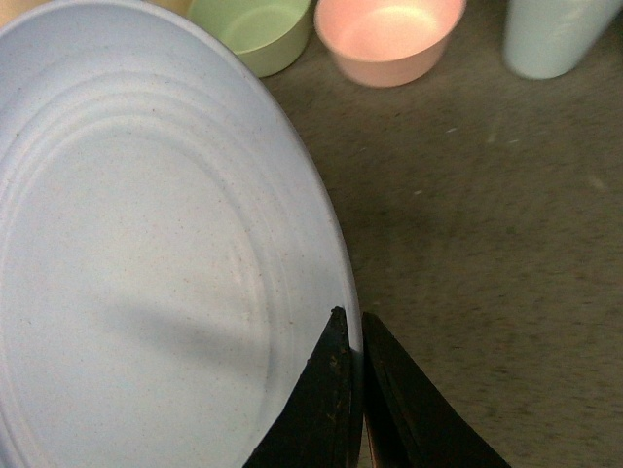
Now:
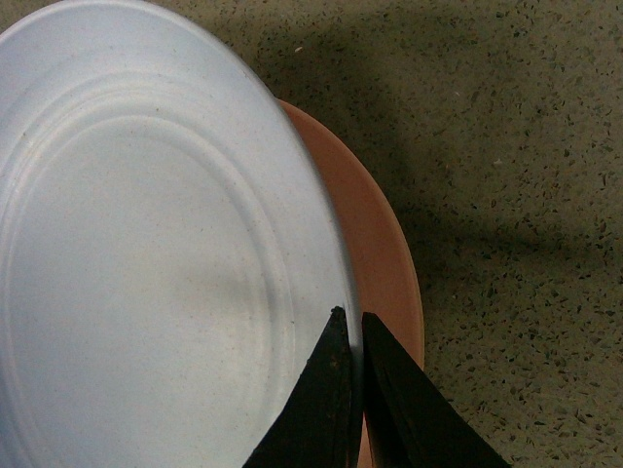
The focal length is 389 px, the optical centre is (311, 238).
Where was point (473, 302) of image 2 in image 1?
hidden
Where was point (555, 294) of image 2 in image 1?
hidden
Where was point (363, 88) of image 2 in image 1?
hidden
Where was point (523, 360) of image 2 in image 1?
hidden
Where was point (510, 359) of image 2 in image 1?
hidden
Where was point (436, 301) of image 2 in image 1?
hidden
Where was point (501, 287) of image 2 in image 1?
hidden
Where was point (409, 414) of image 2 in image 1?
on the gripper
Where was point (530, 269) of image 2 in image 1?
hidden
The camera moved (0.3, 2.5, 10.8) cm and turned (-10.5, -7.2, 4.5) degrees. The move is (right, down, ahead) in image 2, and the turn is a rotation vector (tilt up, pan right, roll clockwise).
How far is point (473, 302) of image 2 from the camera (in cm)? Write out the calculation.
Match in image 1: hidden, so can't triangulate
Depth ≈ 15.6 cm
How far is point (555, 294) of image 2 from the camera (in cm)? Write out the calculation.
Match in image 1: hidden, so can't triangulate
Depth ≈ 14.6 cm
